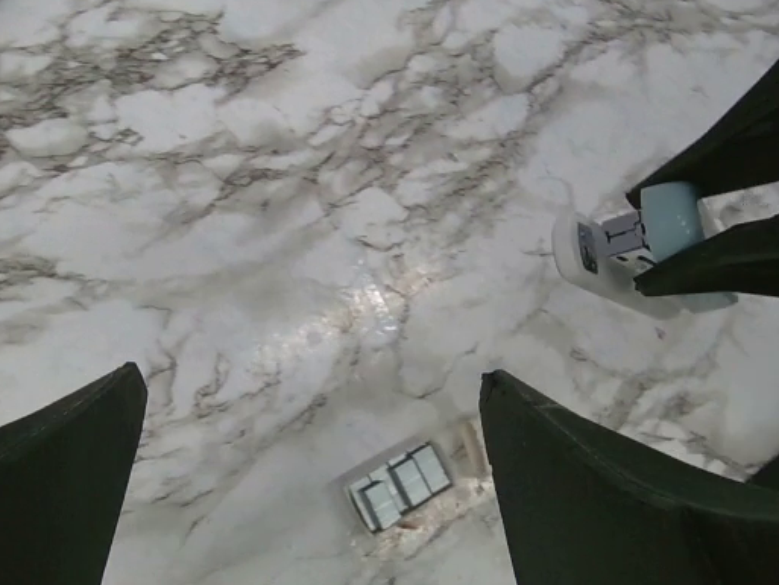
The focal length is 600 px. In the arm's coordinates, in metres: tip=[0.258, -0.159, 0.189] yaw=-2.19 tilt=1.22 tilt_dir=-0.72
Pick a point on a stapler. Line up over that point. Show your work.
Stapler: at (635, 234)
Going straight down, the gripper lands at: (235, 451)
Gap right in the image ≈ 0.126 m
Gap up in the image ≈ 0.065 m
Image right, in the arm's axes = (cos(yaw), sin(yaw)) = (cos(-2.19), sin(-2.19)) = (-0.580, -0.814)
Image up, in the arm's axes = (-sin(yaw), cos(yaw)) = (0.814, -0.580)
Move = gap right × image right + gap up × image up = 0.126 × (-0.580, -0.814) + 0.065 × (0.814, -0.580) = (-0.020, -0.140) m
New position = tip + move = (0.258, -0.159) + (-0.020, -0.140) = (0.238, -0.299) m
Distance to move = √((-0.020)² + (-0.140)²) = 0.141 m
Lined up already (within 0.02 m)? 0.141 ≥ 0.02, so no
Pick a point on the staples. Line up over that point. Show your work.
Staples: at (400, 485)
Going straight down, the gripper lands at: (235, 451)
Gap right in the image ≈ 0.087 m
Gap up in the image ≈ -0.017 m
Image right, in the arm's axes = (cos(yaw), sin(yaw)) = (cos(-2.19), sin(-2.19)) = (-0.580, -0.814)
Image up, in the arm's axes = (-sin(yaw), cos(yaw)) = (0.814, -0.580)
Move = gap right × image right + gap up × image up = 0.087 × (-0.580, -0.814) + (-0.017) × (0.814, -0.580) = (-0.064, -0.061) m
New position = tip + move = (0.258, -0.159) + (-0.064, -0.061) = (0.194, -0.220) m
Distance to move = √((-0.064)² + (-0.061)²) = 0.088 m
Lined up already (within 0.02 m)? 0.088 ≥ 0.02, so no
